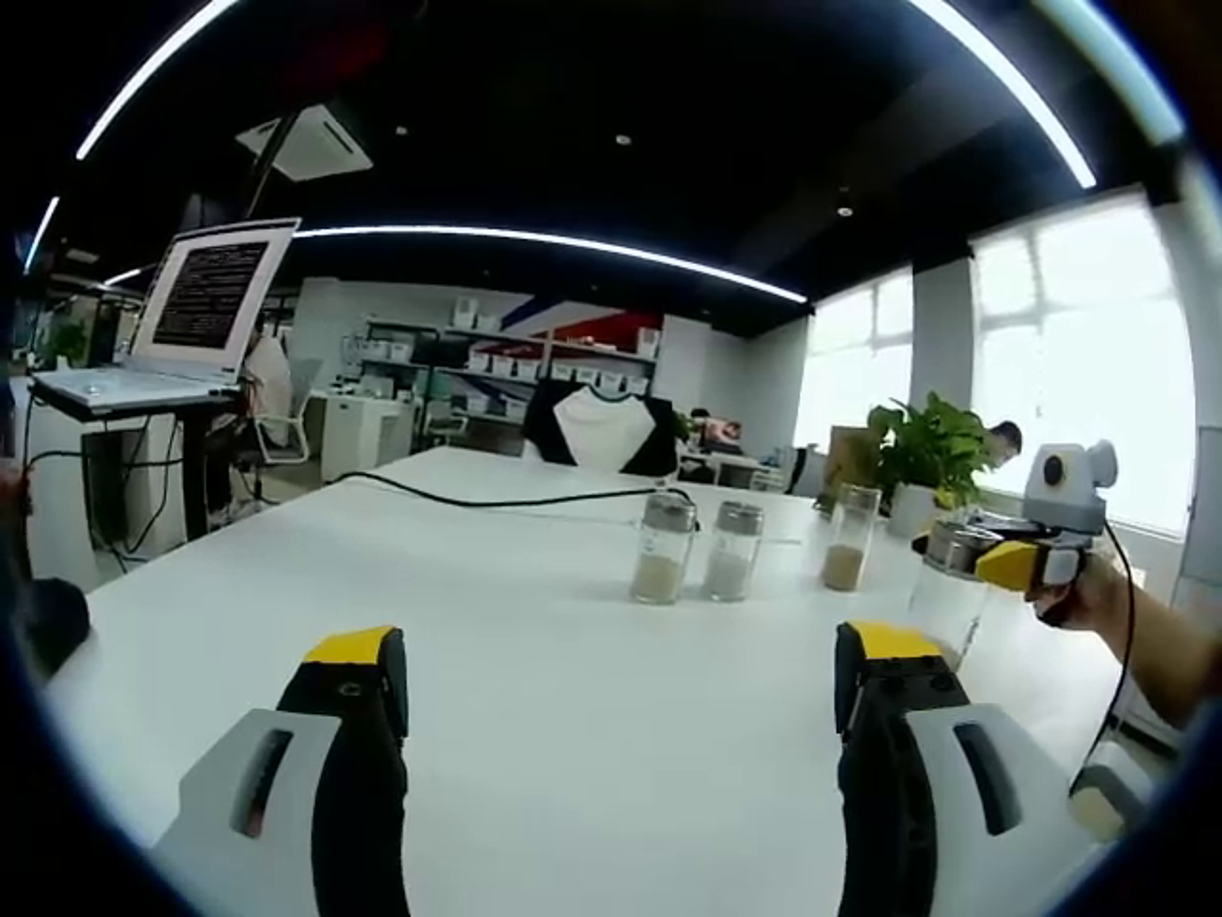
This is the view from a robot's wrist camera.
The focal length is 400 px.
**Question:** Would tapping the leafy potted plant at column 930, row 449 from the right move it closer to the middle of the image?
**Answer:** yes

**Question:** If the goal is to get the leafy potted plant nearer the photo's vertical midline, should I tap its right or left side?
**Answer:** right

